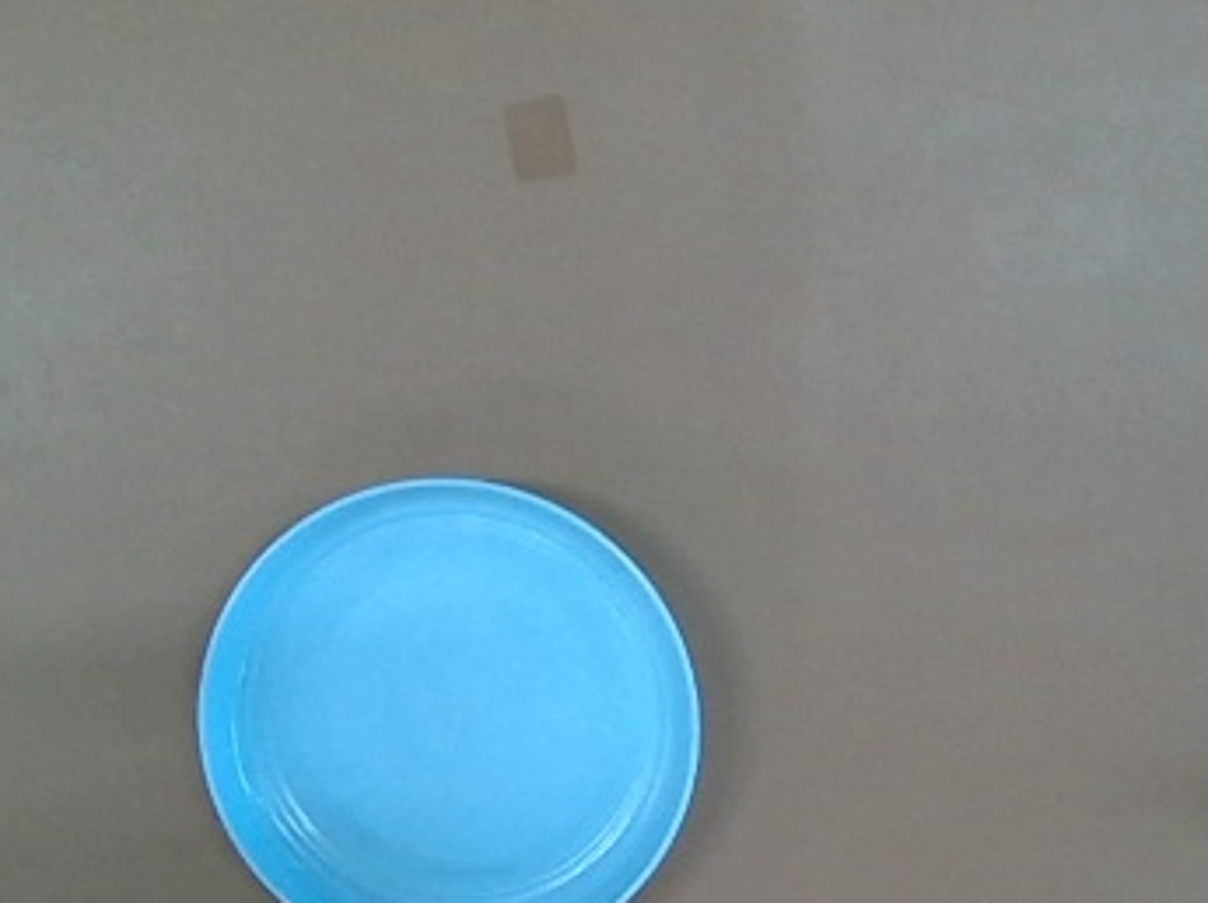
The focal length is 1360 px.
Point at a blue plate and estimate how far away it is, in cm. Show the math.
Location: (446, 715)
Edge pixels: (201, 724), (698, 724)
Size in pixels = 698 - 201 = 497 px
True size: about 19.7 cm
Depth = focal length * true size / size in pixels = 1360 * 19.7 / 497 = 53.9 cm
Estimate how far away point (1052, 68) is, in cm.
51.3
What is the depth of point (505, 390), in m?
0.538
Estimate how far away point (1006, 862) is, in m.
0.564
